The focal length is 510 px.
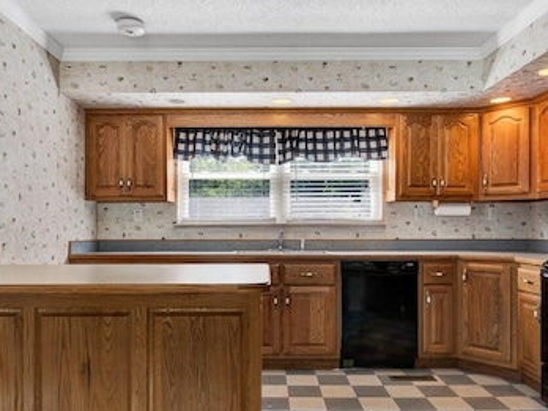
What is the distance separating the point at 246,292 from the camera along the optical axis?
2054 mm

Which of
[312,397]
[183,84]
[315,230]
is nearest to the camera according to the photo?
[312,397]

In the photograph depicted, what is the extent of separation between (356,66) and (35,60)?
2.30 metres

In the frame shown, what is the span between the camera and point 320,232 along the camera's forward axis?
4.76 meters

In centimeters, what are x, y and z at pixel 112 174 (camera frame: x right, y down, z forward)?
(-139, -27, 443)

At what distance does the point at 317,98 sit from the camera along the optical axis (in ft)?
13.6

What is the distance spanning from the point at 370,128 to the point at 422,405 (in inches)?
95.3

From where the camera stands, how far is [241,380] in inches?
85.2

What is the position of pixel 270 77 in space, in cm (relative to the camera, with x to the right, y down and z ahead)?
(-3, -97, 398)

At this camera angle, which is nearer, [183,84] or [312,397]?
[312,397]

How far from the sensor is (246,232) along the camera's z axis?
188 inches

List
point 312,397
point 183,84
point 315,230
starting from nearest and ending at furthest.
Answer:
1. point 312,397
2. point 183,84
3. point 315,230

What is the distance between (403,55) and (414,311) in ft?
6.59

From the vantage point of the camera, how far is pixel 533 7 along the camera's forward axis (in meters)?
3.25

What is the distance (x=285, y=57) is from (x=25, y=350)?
2752mm

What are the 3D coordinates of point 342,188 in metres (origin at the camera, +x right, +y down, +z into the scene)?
(0.64, -0.16, 4.82)

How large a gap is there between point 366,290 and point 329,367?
2.28 feet

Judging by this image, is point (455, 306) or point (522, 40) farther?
point (455, 306)

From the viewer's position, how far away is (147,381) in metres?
2.16

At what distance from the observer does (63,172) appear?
3.92 m

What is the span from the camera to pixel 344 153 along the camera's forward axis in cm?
463

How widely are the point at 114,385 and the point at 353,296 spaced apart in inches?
93.5
